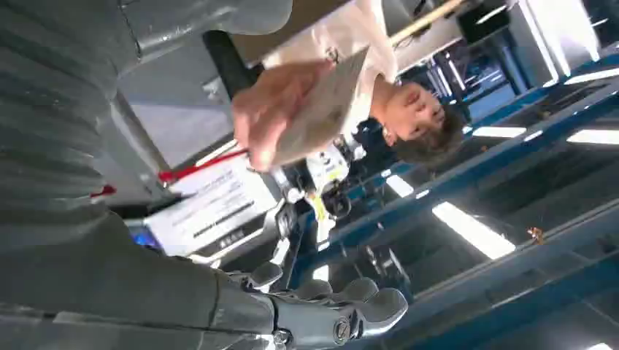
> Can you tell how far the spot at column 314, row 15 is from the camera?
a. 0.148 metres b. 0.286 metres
b.
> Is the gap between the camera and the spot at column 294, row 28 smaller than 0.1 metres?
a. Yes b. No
b.
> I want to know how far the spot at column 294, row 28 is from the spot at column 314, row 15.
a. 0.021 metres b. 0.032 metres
a.
